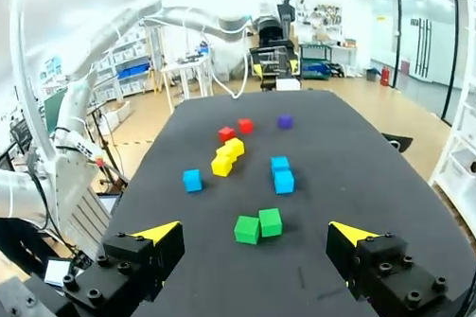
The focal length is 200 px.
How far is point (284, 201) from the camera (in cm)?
34.4
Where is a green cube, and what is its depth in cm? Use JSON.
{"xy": [270, 218], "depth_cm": 28.0}
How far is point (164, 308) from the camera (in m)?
0.180
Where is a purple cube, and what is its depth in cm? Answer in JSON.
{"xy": [285, 121], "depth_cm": 55.4}
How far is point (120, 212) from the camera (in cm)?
31.6
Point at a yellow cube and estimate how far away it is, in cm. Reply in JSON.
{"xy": [221, 166], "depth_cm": 39.3}
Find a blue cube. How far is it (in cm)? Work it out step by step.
Pixel: (282, 178)
Endpoints: (283, 170), (285, 193)
Size in the image = √((285 - 283)² + (193 - 170)²) = 23 px
Actual size ≈ 4.3 cm
Distance = focal length × actual size / size in the image = 200 × 4.3 / 23 = 37.4 cm
